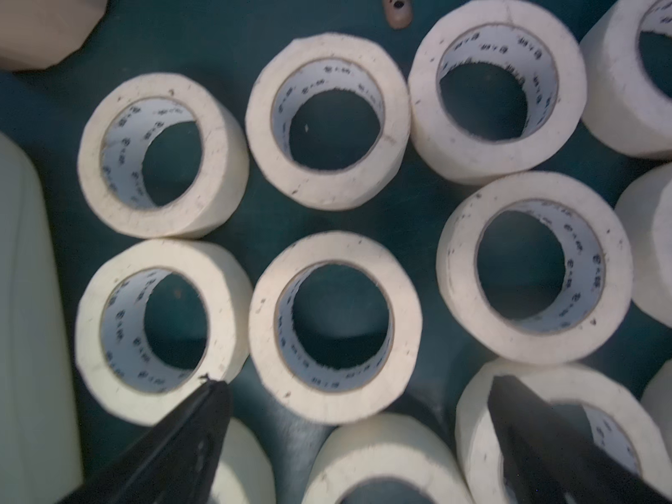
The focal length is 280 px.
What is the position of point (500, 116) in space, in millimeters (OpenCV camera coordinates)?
(134, -103, 219)

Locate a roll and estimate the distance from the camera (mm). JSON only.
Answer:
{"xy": [334, 402], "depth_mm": 191}

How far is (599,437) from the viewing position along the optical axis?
0.187 m

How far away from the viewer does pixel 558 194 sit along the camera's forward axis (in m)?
0.175

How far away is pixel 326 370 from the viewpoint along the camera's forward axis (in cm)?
22.0

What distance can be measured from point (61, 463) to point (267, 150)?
0.244 m

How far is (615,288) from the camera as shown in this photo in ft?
0.547

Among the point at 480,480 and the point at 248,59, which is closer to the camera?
the point at 480,480

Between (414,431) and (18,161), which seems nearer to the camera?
(414,431)

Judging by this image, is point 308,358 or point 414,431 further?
point 308,358

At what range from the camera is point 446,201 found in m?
0.221

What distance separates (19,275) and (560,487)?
0.314 meters

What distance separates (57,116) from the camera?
0.265 m

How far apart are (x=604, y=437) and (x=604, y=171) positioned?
181 millimetres

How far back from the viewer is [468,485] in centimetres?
17.6

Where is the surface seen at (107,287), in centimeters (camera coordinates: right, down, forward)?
(-16.5, 2.3, 21.4)

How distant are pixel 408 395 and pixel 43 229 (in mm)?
315

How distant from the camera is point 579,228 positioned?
0.181 m
